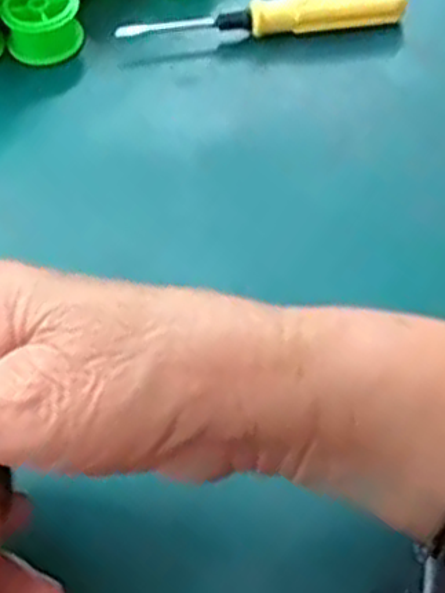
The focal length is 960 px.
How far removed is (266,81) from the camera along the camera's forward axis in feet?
1.344

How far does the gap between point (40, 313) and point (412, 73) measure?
24.7 cm

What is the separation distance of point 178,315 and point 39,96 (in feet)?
0.717

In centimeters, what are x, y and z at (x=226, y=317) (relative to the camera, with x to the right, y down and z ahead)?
(0.1, 0.5, 22.7)

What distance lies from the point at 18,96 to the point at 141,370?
230 mm

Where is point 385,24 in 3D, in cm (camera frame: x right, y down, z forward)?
(7.1, -12.0, 42.8)

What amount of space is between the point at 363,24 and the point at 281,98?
54 mm

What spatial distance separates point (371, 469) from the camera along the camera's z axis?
0.779 ft

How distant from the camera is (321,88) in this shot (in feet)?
1.343

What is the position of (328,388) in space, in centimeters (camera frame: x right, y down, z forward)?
(2.4, 2.1, 22.6)

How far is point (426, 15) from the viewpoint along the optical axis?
43.8cm

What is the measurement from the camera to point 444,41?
1.405 feet

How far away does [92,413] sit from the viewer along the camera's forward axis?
0.213m

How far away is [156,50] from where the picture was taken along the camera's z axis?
42.8 centimetres

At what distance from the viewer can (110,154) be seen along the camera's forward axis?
1.276 ft

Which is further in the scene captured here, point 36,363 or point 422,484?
point 422,484

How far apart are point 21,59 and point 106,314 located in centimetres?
23.5

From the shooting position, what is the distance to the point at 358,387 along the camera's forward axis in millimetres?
227

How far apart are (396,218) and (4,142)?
16.2cm
